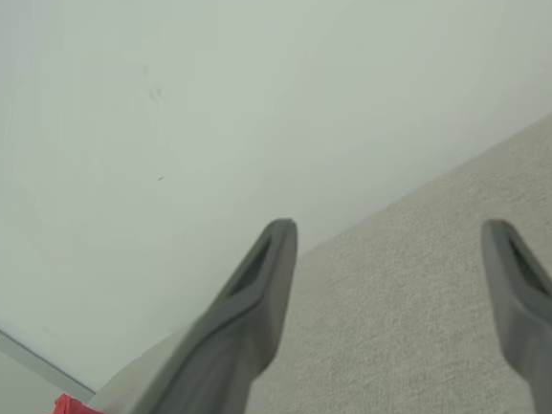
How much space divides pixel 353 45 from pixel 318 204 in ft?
0.798

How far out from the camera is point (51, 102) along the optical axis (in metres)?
0.757

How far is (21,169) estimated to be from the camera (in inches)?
33.43

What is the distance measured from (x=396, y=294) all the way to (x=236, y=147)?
41.8 centimetres

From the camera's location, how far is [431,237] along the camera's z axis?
1.192 ft

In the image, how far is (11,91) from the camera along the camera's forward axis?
30.22 inches

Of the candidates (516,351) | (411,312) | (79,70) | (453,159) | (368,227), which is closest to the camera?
(516,351)

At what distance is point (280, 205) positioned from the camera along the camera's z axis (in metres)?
0.731

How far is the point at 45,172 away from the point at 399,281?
2.213ft

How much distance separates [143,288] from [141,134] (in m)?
0.320

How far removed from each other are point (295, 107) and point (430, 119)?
0.183m

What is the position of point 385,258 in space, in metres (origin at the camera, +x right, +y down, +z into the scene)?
(0.093, 0.044, 0.392)

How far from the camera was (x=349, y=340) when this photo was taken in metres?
0.340

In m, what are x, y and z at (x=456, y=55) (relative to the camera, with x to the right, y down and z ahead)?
(0.217, -0.186, 0.535)

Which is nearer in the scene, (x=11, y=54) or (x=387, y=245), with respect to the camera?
(x=387, y=245)

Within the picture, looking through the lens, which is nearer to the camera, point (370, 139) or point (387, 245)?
point (387, 245)

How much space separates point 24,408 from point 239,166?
29.99 inches

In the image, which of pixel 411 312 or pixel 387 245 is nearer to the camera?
pixel 411 312

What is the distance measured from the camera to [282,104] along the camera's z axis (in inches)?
25.26

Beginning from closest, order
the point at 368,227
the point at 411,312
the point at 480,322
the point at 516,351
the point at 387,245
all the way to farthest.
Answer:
the point at 516,351, the point at 480,322, the point at 411,312, the point at 387,245, the point at 368,227

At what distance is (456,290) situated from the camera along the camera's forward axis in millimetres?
290

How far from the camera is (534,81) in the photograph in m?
0.519

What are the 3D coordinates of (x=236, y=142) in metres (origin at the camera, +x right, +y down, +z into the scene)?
(-0.053, -0.092, 0.696)
